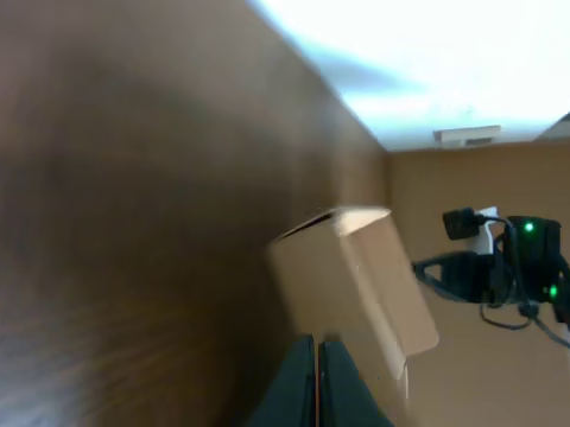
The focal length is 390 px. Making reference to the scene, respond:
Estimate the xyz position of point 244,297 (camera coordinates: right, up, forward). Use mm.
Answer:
(-28, -59, 277)

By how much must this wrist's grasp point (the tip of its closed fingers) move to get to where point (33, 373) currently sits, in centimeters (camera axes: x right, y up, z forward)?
(-9.4, -2.1, 4.5)

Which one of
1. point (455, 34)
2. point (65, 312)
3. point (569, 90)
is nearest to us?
point (65, 312)

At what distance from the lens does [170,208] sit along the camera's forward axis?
0.684ft

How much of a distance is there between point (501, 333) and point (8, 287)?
3.257 feet

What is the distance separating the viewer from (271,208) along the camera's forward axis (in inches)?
12.80

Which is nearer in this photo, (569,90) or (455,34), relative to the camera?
(455,34)

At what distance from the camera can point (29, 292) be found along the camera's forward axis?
0.140m

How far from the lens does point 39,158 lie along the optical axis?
0.476ft

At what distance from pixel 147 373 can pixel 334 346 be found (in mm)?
140

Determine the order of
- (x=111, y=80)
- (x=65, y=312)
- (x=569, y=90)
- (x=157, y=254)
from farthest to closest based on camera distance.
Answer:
(x=569, y=90) > (x=157, y=254) > (x=111, y=80) > (x=65, y=312)

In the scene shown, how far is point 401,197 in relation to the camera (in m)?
0.997

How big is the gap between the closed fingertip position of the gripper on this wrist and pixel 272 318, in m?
0.229

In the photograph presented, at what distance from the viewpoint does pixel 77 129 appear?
0.523ft

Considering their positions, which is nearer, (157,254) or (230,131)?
(157,254)

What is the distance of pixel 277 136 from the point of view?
1.121 ft

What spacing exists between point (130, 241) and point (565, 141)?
3.316ft

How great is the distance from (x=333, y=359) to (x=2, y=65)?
0.463ft

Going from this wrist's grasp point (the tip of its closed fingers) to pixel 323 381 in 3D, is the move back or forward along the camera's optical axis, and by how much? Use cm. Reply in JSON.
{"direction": "back", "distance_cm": 2.5}

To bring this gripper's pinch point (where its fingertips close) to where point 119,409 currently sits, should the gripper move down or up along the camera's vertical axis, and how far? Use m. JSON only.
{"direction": "down", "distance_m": 0.051}

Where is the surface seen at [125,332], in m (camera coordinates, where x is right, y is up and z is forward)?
(-0.070, -0.053, 0.177)

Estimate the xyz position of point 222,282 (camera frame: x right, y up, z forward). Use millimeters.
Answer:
(-39, -44, 251)

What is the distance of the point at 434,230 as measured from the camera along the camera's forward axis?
3.169 ft

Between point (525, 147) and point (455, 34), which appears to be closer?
point (455, 34)

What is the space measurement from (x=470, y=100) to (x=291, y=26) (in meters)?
0.353

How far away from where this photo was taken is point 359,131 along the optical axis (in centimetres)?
66.9

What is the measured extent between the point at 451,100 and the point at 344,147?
183mm
